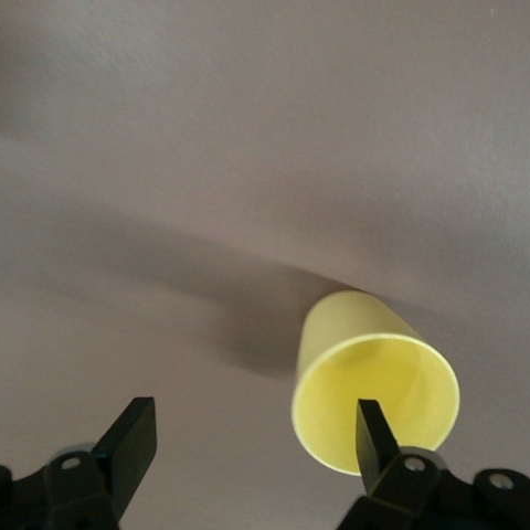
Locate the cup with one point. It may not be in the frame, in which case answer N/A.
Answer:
(388, 369)
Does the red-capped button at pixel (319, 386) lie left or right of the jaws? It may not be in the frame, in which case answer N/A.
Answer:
N/A
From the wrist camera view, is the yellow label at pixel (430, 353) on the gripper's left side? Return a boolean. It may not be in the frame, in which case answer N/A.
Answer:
N/A
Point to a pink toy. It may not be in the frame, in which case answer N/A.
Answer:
N/A
